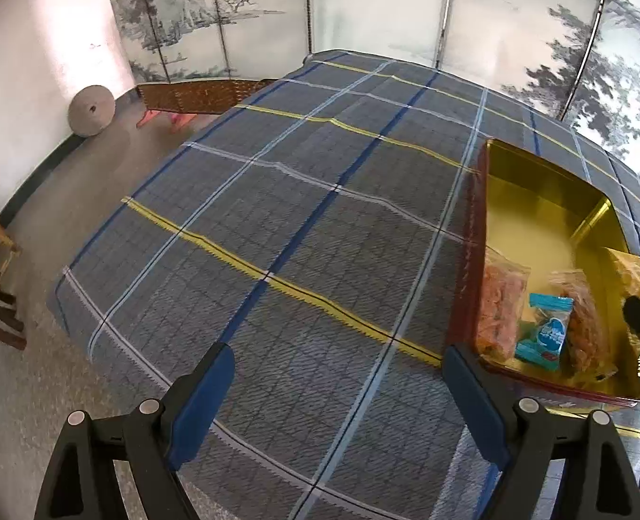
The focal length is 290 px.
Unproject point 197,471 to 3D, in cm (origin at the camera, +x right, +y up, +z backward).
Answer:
(-7.9, -12.9, -13.3)

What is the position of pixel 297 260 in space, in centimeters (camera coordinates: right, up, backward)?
(-1.7, 0.0, -22.4)

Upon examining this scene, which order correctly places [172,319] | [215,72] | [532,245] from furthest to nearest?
[215,72] > [532,245] > [172,319]

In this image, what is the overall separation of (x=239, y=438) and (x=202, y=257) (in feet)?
0.474

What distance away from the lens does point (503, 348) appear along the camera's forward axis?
15.4cm

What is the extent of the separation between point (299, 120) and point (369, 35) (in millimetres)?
830

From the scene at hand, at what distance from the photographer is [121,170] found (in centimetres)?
142.9

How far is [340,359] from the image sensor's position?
17.9cm

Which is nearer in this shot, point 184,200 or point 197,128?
point 184,200

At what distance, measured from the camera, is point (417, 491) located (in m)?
0.123

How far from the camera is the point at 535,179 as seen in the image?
247 millimetres

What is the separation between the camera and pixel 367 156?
297 mm

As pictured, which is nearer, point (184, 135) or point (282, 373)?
point (282, 373)

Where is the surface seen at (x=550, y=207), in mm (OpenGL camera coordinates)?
(263, 63, -253)

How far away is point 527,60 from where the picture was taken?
23.65 inches

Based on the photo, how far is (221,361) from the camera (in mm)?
97

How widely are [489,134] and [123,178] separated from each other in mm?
1766

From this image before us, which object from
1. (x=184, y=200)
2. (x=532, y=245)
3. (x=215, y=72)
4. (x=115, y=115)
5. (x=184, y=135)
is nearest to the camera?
(x=532, y=245)

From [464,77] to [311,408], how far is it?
1.116 m

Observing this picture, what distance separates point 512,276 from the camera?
0.607ft

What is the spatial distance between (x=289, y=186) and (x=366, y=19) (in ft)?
3.152

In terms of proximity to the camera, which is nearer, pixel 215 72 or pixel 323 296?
pixel 323 296
